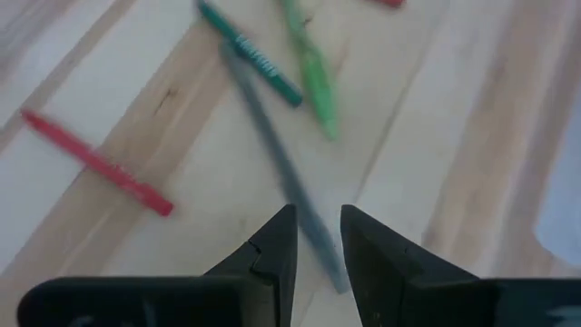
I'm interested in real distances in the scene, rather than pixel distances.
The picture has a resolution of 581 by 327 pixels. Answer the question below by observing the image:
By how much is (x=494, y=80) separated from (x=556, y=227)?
10.1 cm

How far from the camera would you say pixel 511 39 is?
21.0cm

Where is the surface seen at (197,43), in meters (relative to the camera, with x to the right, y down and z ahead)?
(-0.055, -0.072, 0.171)

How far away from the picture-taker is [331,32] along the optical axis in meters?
0.187

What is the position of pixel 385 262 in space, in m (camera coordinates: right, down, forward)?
(0.021, 0.022, 0.067)

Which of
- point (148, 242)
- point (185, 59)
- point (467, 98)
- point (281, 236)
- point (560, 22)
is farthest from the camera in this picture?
point (560, 22)

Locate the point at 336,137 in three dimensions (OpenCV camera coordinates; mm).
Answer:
(26, -17, 172)

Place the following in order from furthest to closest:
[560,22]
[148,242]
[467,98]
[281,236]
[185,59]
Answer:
[560,22] > [467,98] > [185,59] > [148,242] > [281,236]

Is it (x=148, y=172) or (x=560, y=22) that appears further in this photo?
(x=560, y=22)

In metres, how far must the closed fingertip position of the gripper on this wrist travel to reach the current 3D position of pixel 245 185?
0.060

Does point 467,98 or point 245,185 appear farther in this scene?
point 467,98

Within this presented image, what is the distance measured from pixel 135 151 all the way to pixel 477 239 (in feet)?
0.648

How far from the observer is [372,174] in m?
0.170

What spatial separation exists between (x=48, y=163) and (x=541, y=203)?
281 mm

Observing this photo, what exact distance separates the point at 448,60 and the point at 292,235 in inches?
7.10

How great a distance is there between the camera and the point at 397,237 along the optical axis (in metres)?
0.078

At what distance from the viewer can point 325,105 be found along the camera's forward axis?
172mm

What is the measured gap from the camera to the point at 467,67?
0.650ft

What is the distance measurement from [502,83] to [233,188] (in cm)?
19.3

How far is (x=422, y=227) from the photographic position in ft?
0.551

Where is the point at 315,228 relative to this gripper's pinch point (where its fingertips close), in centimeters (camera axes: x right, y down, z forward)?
(0.2, 1.5, 4.9)

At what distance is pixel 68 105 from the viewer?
6.01 inches

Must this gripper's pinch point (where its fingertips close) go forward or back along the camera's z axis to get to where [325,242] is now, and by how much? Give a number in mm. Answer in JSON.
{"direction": "forward", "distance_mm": 48}

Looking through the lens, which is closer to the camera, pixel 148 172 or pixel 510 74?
pixel 148 172

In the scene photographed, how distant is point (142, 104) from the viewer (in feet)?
0.521

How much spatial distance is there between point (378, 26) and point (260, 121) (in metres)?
0.104

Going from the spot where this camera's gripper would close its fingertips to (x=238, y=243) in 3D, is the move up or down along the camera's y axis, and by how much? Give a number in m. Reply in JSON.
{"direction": "down", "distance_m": 0.021}
